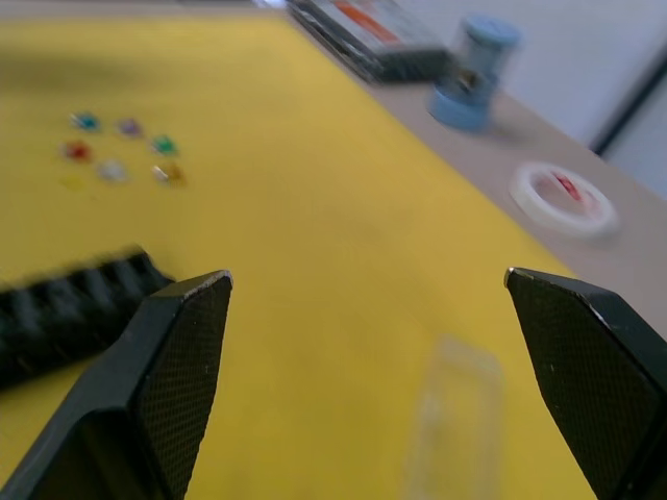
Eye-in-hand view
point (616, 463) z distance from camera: 6.6 cm
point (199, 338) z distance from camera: 7.8 cm
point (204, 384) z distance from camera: 8.1 cm
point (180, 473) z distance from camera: 6.9 cm
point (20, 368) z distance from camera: 18.7 cm
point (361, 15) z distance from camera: 62.9 cm
